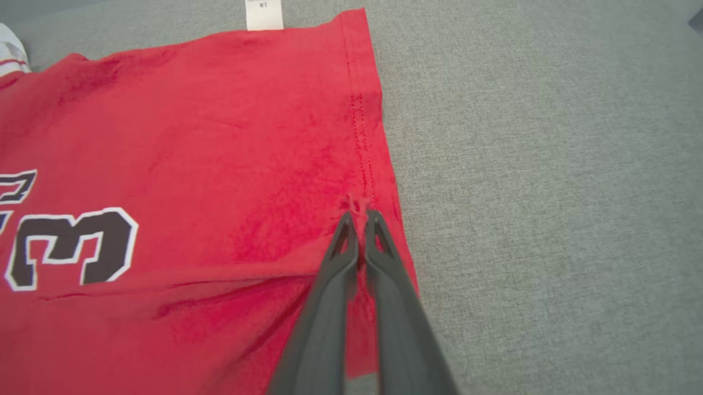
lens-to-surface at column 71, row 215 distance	15 centimetres
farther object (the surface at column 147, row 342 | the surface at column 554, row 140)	the surface at column 554, row 140
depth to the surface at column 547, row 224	15 centimetres
